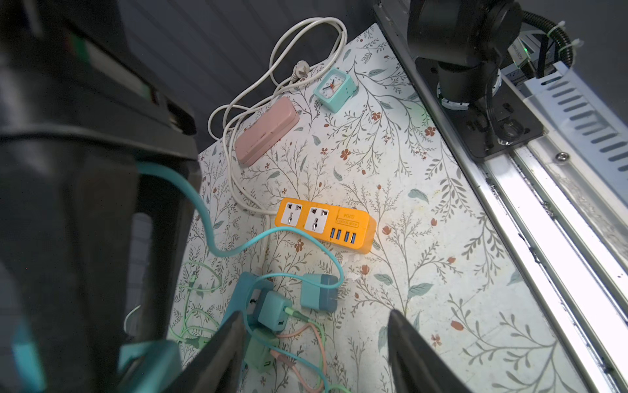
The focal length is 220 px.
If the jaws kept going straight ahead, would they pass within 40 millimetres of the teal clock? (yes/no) no
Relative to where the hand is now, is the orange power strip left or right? right
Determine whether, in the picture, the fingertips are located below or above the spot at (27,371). above
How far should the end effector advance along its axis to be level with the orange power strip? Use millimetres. 203
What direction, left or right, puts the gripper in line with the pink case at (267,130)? left
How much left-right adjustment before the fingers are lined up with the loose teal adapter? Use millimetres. right by 6
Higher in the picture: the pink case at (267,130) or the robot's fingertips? the pink case at (267,130)
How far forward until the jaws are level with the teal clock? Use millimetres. 387
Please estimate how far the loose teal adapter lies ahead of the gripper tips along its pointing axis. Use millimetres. 138
